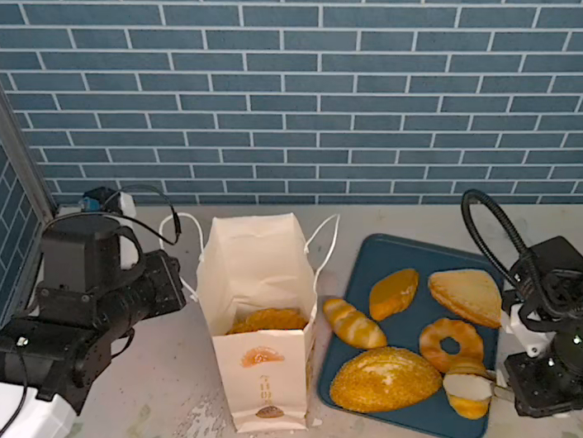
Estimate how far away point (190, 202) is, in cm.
128.7
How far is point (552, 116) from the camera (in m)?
1.120
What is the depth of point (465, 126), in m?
1.138
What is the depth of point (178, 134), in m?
1.152
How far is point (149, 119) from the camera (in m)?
1.132
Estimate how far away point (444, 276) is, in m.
1.076
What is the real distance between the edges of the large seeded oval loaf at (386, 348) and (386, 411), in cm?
9.6
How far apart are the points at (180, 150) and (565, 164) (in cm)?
75.7
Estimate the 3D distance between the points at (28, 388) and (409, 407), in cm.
61.4
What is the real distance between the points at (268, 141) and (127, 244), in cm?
64.9
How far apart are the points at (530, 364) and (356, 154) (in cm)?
63.8
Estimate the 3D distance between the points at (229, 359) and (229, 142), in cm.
52.7
